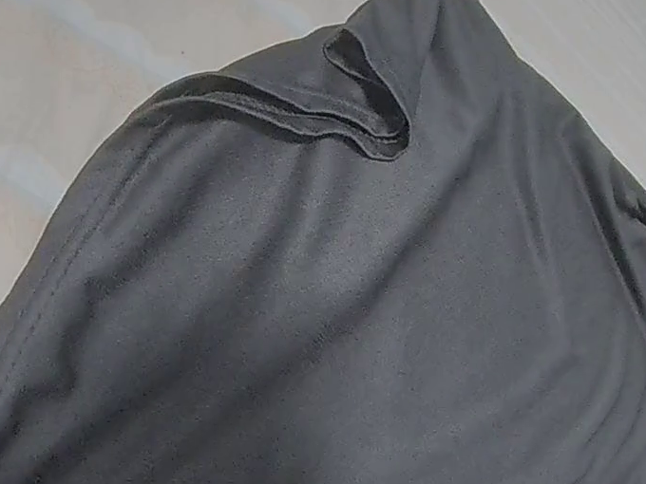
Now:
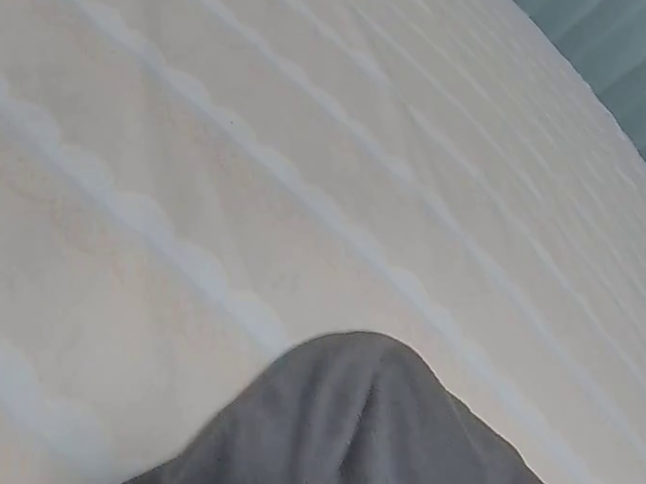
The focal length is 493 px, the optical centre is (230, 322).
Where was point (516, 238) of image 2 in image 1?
out of view
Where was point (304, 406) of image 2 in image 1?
[407, 5]
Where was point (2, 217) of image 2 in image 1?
out of view
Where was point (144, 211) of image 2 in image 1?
out of view
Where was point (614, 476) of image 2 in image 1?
[618, 130]
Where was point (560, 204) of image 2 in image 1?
out of view
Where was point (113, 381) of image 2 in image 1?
out of view
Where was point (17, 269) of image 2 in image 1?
out of view
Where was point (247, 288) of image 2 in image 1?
out of view
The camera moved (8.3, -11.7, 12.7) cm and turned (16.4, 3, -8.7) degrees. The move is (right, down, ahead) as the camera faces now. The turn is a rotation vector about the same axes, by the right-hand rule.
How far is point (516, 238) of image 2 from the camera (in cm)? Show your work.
In image 1: out of view, so can't triangulate
Depth ≈ 32.1 cm
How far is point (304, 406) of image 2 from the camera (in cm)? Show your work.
In image 1: (407, 5)
Lens distortion: too large to triangulate
Depth ≈ 16.3 cm
